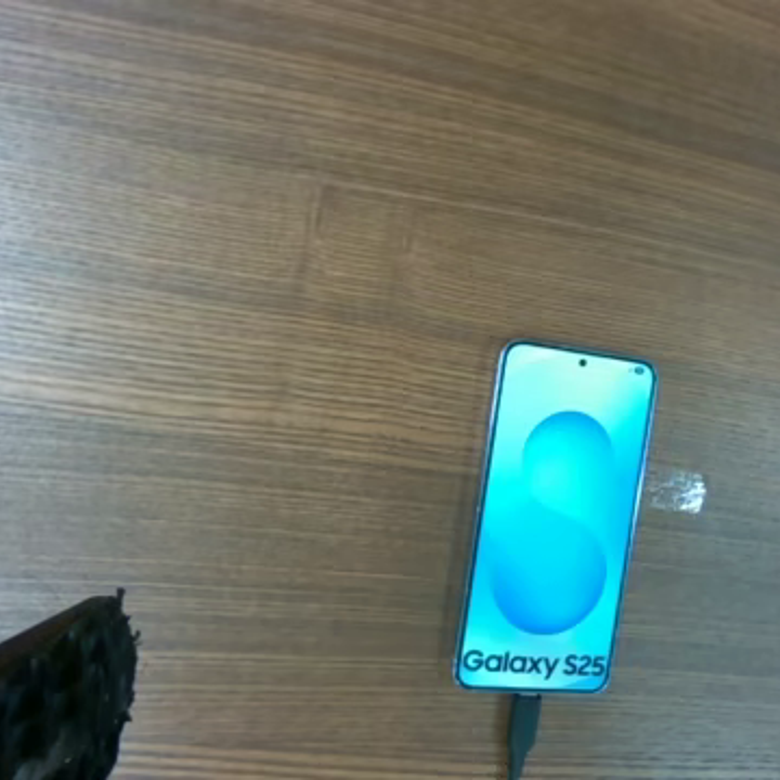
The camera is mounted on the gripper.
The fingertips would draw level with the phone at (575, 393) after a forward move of 7.6 in.
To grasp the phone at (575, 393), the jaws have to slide right.
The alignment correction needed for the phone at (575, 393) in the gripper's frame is 1.7 in to the right and 2.3 in down.
